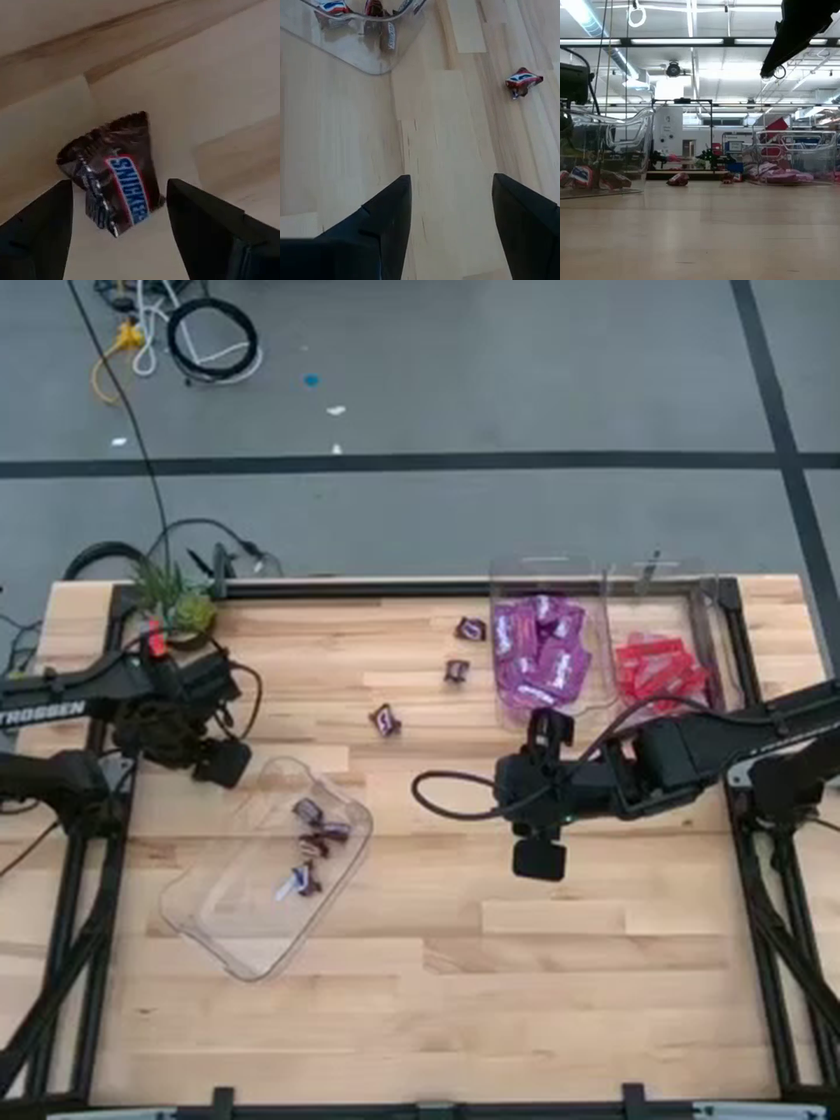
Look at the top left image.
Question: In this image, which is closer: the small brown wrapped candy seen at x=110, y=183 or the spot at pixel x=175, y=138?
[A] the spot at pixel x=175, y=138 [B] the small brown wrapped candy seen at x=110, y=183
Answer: [B]

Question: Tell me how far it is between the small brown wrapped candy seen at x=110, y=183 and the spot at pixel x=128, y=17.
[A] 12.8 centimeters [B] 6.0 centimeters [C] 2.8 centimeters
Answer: [B]

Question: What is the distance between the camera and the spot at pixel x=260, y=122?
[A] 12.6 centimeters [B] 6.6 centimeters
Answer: [A]

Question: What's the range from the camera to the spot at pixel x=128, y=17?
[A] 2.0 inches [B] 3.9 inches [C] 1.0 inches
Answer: [B]

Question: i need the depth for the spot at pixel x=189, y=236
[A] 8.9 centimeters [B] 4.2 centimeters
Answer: [A]

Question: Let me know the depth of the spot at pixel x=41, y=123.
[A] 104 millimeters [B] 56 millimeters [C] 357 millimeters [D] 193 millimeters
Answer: [A]

